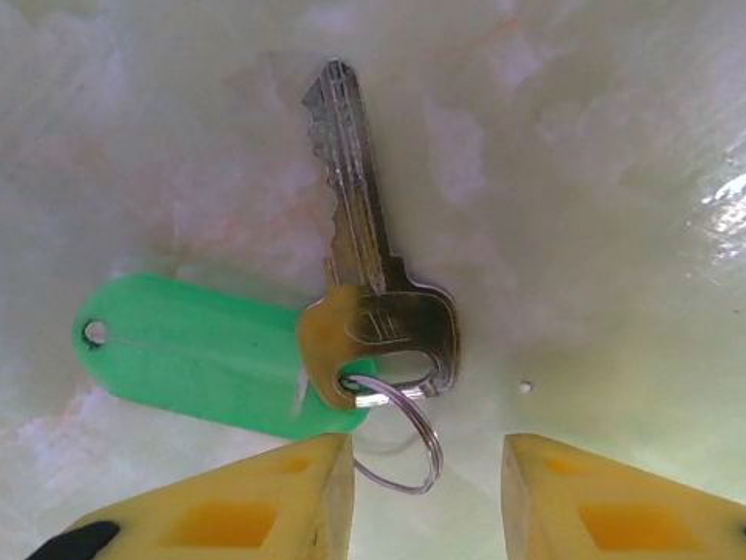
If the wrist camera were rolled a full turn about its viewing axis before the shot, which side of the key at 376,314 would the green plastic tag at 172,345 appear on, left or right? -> left
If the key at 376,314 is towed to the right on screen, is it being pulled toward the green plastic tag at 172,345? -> no
